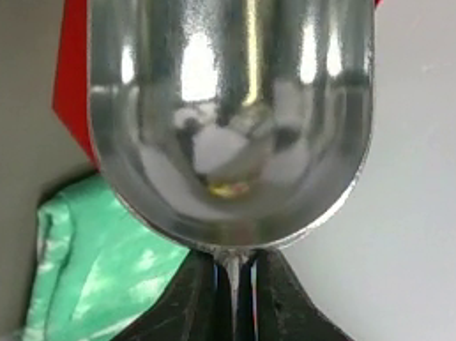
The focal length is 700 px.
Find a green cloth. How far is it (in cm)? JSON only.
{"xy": [105, 267], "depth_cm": 54.0}
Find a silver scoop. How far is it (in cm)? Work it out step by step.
Pixel: (230, 34)
Edge pixels: (99, 160), (363, 160)
Size in pixels = 363 - 99 = 264 px
Actual size ≈ 4.5 cm
Depth = focal length * actual size / size in pixels = 700 * 4.5 / 264 = 11.9 cm
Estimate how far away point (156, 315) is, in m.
0.10
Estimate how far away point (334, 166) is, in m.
0.12
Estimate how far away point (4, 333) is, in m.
0.59
